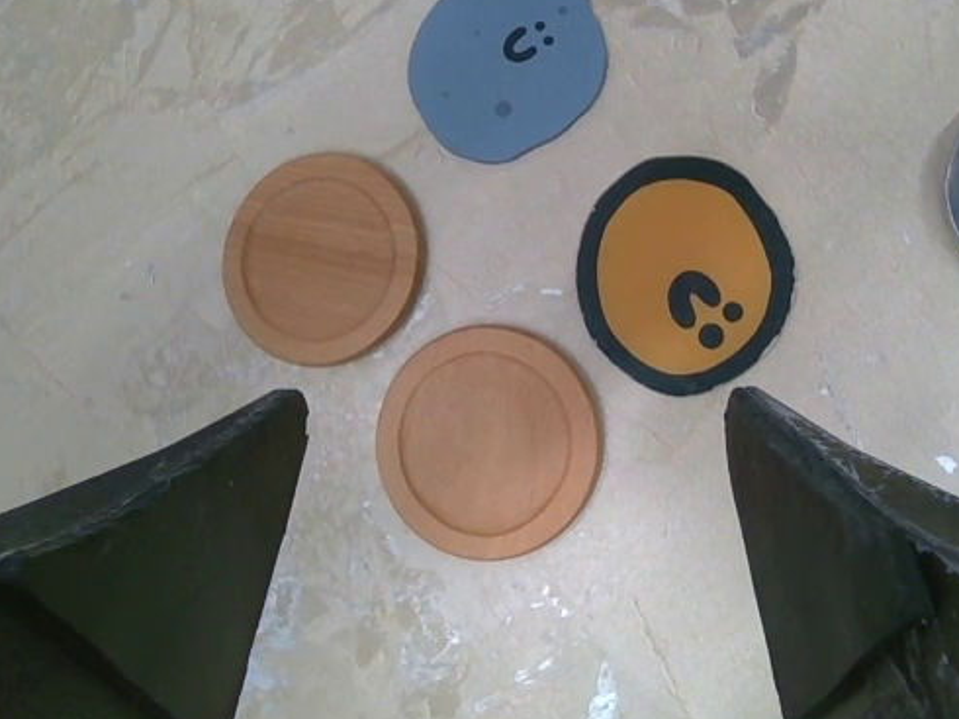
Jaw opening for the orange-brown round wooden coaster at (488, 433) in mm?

89 mm

